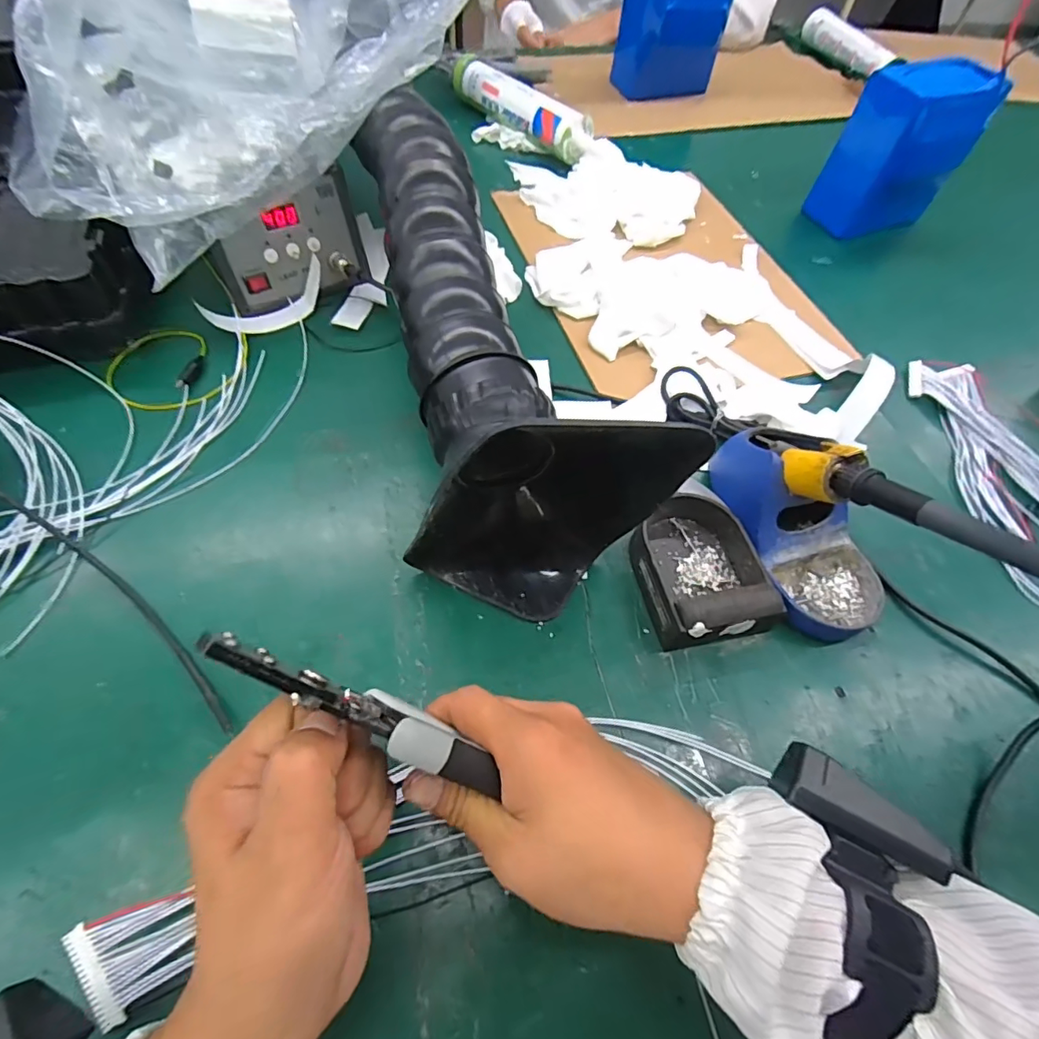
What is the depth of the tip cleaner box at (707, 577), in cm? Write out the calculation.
Opposite edges: (677, 492), (757, 633)
Real size ≈ 11.0 cm
Size in the image = √((757 - 677)² + (633 - 492)²) = 162 px
Focal length ≈ 530 px
Depth = focal length × real size / size in the image = 530 × 11.0 / 162 = 36.0 cm
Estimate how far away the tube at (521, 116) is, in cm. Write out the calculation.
Opposite edges: (452, 66), (588, 145)
Real size ≈ 20.9 cm
Size in the image = √((588 - 452)² + (145 - 66)²) = 157 px
Depth = focal length × real size / size in the image = 530 × 20.9 / 157 = 70.6 cm
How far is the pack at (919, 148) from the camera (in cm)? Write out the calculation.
Opposite edges: (958, 57), (839, 238)
Real size ≈ 24.0 cm
Size in the image = √((958 - 839)² + (238 - 57)²) = 217 px
Depth = focal length × real size / size in the image = 530 × 24.0 / 217 = 58.6 cm
